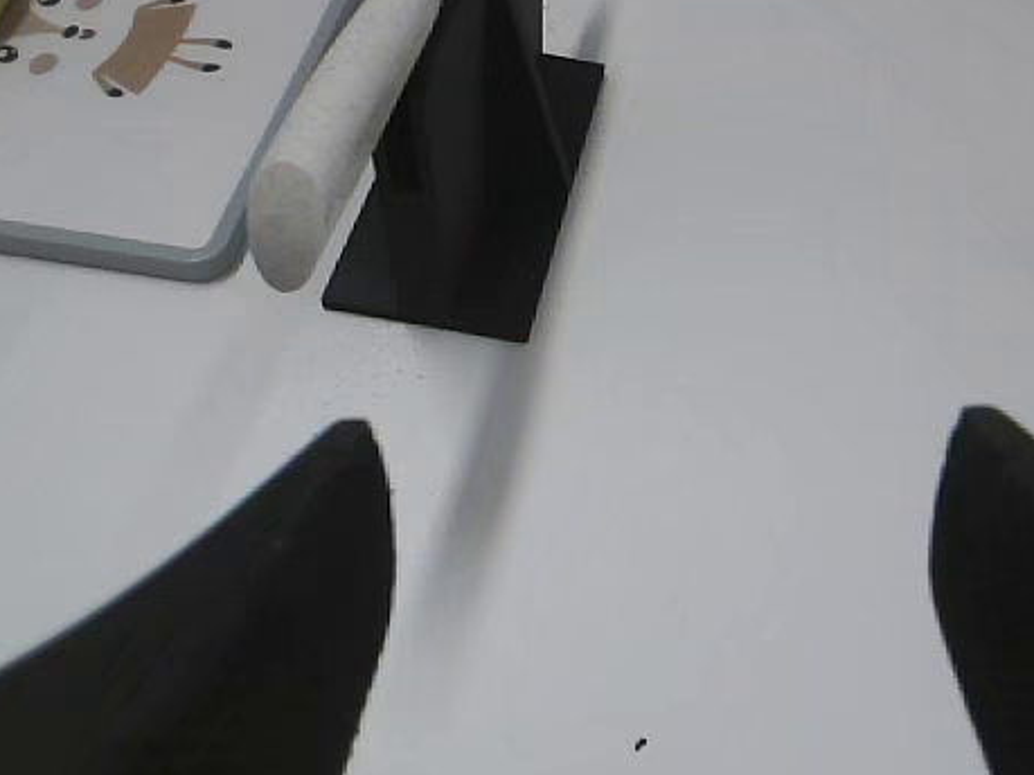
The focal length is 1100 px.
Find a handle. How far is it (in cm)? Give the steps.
Pixel: (309, 170)
Edges: (307, 81), (386, 121)
Size in pixels = sqrt((386 - 307)^2 + (121 - 81)^2) = 89 px
True size ≈ 2.2 cm
Depth = focal length * true size / size in pixels = 1100 * 2.2 / 89 = 27.2 cm
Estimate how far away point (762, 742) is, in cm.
33.2
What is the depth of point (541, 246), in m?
0.435
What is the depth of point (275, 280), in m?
0.268
